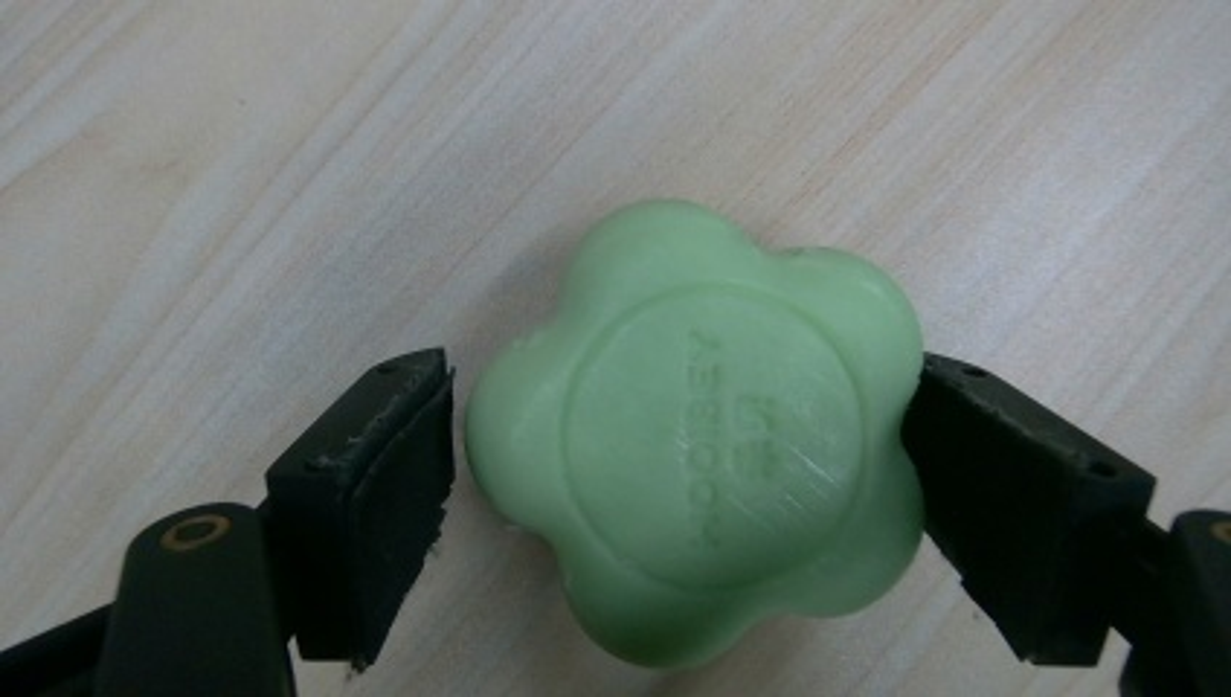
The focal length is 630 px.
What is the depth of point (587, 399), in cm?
8.0
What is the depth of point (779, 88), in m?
0.116
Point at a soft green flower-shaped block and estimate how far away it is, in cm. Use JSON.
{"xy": [686, 416], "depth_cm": 7.9}
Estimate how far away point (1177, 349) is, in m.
0.114
